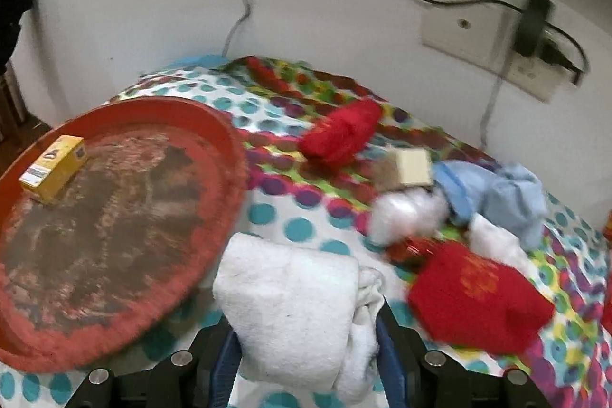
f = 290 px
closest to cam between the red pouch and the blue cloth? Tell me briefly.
Should be the red pouch.

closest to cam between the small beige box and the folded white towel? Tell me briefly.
Should be the folded white towel.

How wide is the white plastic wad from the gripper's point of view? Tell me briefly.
Close to 1.4 inches.

